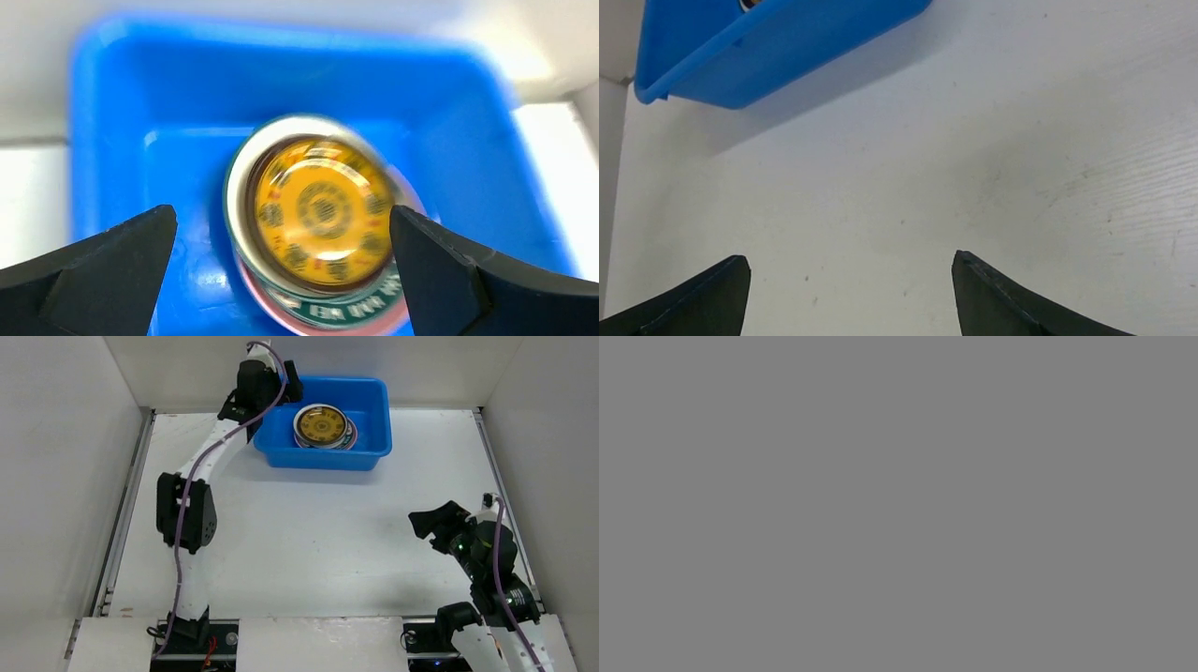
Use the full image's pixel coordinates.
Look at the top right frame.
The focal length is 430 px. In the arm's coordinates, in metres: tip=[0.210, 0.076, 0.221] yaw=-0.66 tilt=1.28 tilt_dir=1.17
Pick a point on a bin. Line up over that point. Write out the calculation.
Bin: pixel (787, 28)
Spot straight below the gripper: (1045, 300)
Gap right in the image ≈ -0.183 m
Gap up in the image ≈ 0.268 m
Image right, in the arm's axes = (cos(yaw), sin(yaw)) = (cos(-0.66), sin(-0.66)) = (0.790, -0.613)
Image up, in the arm's axes = (-sin(yaw), cos(yaw)) = (0.613, 0.790)
Move = gap right · image right + gap up · image up = -0.183 · (0.790, -0.613) + 0.268 · (0.613, 0.790) = (0.020, 0.324) m
Goal = tip + move = (0.210, 0.076) + (0.020, 0.324) = (0.230, 0.400) m
Distance to move = √(0.020² + 0.324²) = 0.325 m
Already lined up (within 0.02 m)? 0.325 ≥ 0.02, so no
